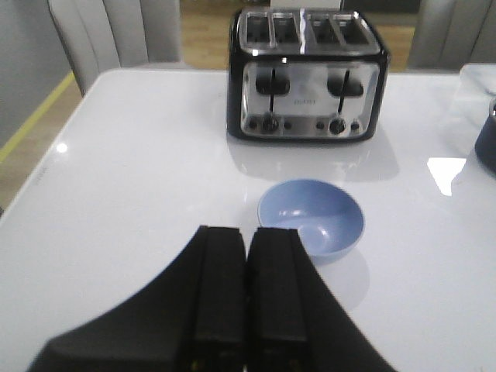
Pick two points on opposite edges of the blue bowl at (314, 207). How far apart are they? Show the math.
Actual span: about 13.0 cm
Edges: (270, 188), (356, 241)
Span in the image = sqrt((356 - 270)^2 + (241 - 188)^2) = 101 px
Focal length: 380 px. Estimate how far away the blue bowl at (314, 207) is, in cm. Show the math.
Distance = focal length * actual span / span in the image = 380 * 13.0 / 101 = 48.9 cm
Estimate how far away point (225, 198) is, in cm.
58.1
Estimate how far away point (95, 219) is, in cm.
54.5
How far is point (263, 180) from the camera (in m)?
0.61
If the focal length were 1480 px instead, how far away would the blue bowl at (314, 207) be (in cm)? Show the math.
Distance = focal length * actual span / span in the image = 1480 * 13.0 / 101 = 190.5 cm
